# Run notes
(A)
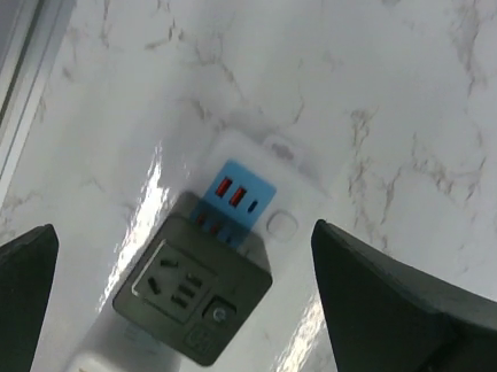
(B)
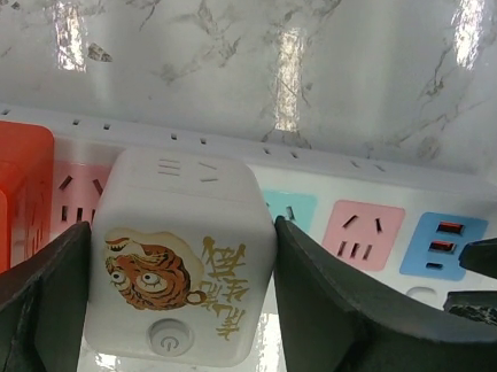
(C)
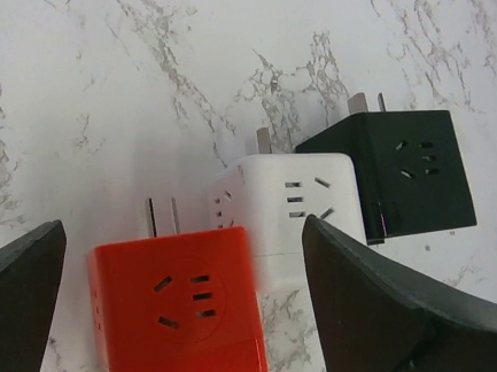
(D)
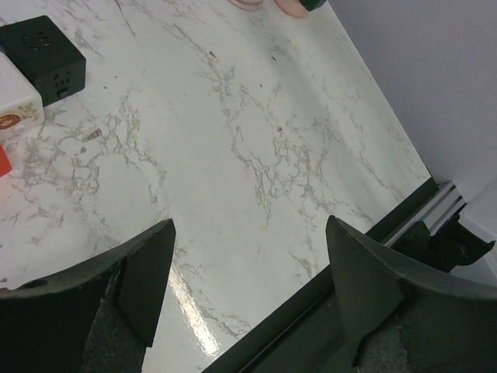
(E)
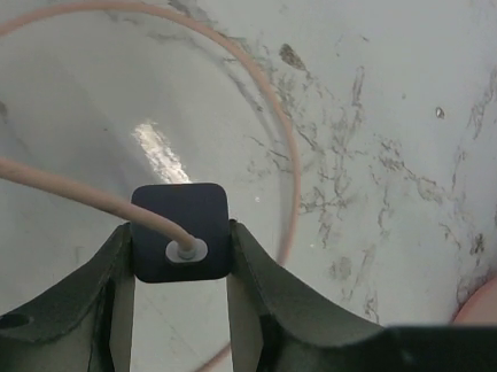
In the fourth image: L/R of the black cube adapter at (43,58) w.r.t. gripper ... Left
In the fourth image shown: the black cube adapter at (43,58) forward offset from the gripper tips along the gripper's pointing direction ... 21.0 centimeters
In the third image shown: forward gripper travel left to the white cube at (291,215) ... 2.5 centimeters
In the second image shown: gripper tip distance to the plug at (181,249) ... 1.9 centimeters
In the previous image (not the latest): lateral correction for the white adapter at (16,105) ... Left: 21.9 centimeters
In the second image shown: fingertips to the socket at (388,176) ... 10.9 centimeters
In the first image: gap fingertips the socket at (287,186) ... 12.6 centimeters
